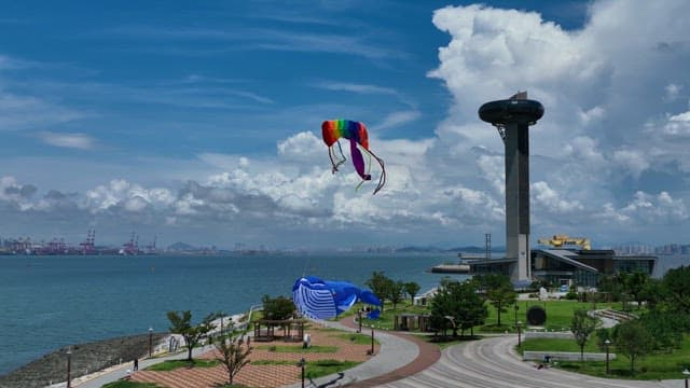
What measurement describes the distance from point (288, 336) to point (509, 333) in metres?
23.6

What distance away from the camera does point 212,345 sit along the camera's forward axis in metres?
63.0

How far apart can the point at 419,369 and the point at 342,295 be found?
49.5ft

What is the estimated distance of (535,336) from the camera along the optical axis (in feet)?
205

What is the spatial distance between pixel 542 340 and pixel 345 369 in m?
22.0

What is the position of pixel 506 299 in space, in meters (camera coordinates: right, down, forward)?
(19.29, 12.58, 78.25)

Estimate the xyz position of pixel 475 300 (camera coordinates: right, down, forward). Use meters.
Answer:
(13.33, 10.80, 66.50)

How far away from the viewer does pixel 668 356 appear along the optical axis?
168 ft

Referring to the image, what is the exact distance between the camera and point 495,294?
76812mm

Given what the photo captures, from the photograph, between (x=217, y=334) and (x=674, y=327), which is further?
(x=217, y=334)

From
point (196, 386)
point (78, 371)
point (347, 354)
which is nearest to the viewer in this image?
point (196, 386)

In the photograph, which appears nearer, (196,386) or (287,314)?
(196,386)

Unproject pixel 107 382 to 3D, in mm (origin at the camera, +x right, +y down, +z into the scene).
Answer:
(-16820, 13311, 46250)

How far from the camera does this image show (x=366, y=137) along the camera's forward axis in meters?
40.2

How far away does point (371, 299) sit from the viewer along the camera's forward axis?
3884 centimetres

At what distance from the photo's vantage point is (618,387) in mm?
41906

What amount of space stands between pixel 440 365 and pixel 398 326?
24477 millimetres

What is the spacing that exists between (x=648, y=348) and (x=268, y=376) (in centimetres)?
2673

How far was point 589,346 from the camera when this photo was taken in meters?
56.3

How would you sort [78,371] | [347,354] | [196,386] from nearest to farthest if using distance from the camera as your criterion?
[196,386], [347,354], [78,371]

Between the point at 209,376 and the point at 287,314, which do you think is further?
the point at 287,314

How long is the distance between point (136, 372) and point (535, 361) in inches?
1214

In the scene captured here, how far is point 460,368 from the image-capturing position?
49.8 meters
